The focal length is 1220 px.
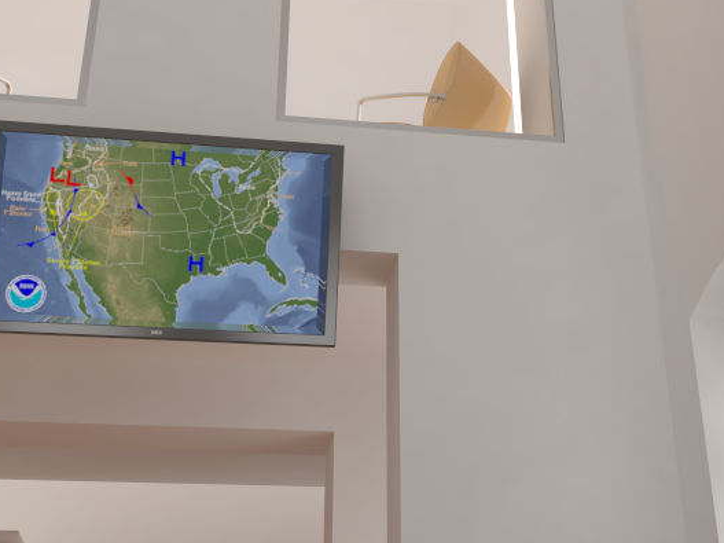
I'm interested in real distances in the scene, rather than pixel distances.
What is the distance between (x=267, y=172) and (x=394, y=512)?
1423 mm

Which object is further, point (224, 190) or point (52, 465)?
point (52, 465)

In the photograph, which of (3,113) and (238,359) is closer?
(3,113)

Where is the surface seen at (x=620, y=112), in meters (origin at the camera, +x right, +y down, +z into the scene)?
(1.20, -0.74, 5.55)

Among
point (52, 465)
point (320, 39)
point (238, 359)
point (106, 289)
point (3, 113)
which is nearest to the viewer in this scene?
point (106, 289)

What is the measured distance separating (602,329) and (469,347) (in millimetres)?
583

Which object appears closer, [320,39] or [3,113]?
[3,113]

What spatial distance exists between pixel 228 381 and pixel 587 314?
288 centimetres

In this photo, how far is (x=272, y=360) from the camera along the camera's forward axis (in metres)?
7.39

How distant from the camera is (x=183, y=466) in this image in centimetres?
941

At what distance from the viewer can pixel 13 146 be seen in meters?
4.81

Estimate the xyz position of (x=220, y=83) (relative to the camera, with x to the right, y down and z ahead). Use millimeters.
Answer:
(-619, -825, 5339)

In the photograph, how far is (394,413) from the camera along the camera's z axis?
4946mm

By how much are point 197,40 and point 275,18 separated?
1.23 feet

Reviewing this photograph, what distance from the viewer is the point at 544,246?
521cm

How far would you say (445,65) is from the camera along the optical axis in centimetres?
556

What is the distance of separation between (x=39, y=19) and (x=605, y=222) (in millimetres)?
2638

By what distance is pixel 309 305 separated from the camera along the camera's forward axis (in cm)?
485

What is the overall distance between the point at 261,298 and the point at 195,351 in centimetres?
250

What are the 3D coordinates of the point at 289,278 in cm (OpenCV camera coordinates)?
(-29, 2, 486)

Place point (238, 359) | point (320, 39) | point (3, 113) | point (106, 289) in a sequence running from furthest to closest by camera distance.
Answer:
point (238, 359) → point (320, 39) → point (3, 113) → point (106, 289)

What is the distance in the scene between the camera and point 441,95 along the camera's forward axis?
216 inches

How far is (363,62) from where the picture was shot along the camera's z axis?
551cm
